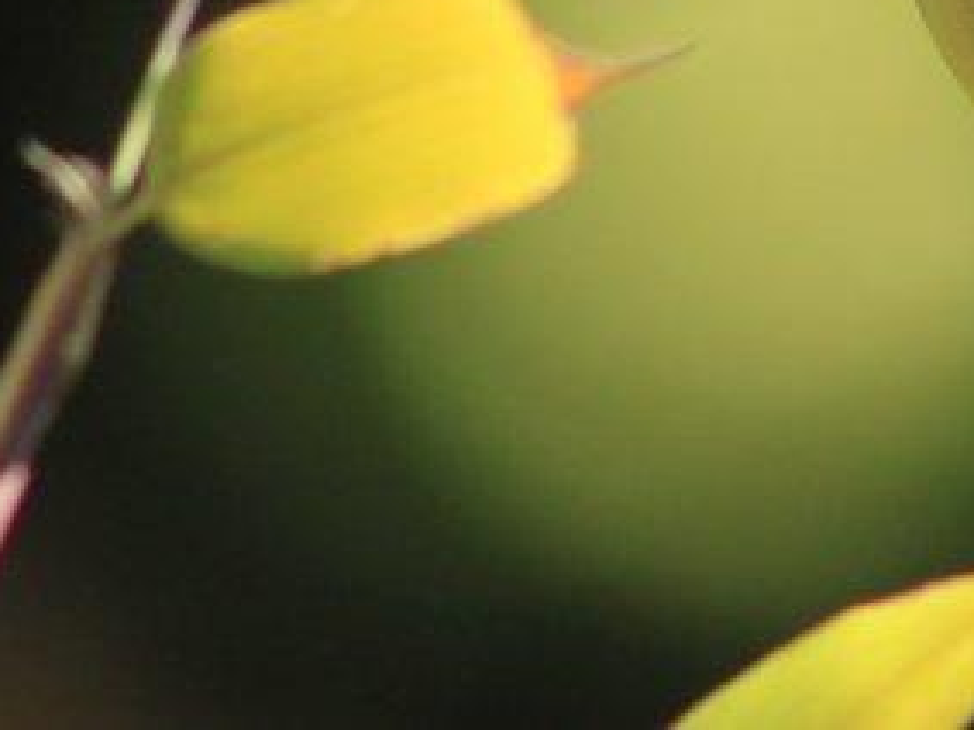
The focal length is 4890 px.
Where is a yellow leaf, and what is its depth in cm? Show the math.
Pixel: (359, 118)
Endpoints: (153, 180), (573, 63)
Span in pixels = √((573 − 153)² + (180 − 63)²) = 436 px
Actual span ≈ 2.3 cm
Distance from the camera = focal length × actual span ÷ span in pixels = 4890 × 2.3 ÷ 436 = 25.8 cm
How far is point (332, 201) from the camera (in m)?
0.26
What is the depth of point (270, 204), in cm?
25.8
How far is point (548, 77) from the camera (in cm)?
25.7
